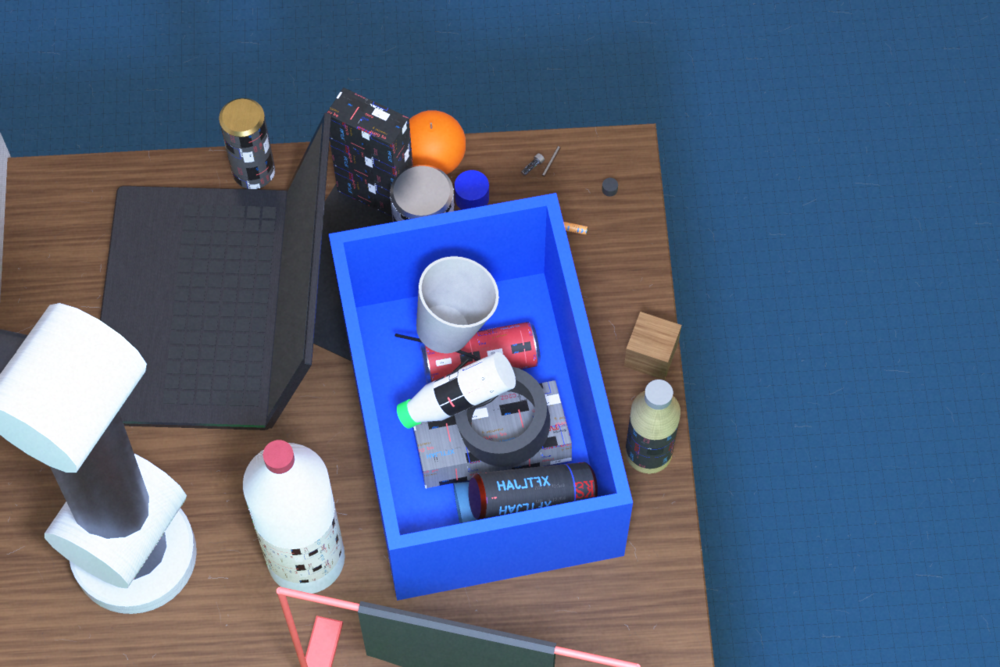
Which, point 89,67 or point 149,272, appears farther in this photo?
point 89,67

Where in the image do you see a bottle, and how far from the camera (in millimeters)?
[294, 516], 2056 millimeters

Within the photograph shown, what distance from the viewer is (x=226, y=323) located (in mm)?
2398

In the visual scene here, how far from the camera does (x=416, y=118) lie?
2454 mm

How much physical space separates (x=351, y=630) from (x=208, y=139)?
1.38m

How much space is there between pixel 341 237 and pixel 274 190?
0.24 m

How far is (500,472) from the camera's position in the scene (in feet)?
7.20

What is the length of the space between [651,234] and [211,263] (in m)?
0.53

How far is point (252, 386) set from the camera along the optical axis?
236.4 centimetres

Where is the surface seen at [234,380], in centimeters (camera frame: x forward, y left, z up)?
(236.7, 30.9, -5.5)

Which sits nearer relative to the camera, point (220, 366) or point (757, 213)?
point (220, 366)

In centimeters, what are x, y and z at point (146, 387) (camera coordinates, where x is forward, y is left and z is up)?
(236.4, 41.2, -6.3)

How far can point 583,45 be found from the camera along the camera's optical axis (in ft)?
11.49

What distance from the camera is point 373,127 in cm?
231.5

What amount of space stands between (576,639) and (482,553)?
0.16 metres

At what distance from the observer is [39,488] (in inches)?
91.49

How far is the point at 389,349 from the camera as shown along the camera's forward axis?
2.39m
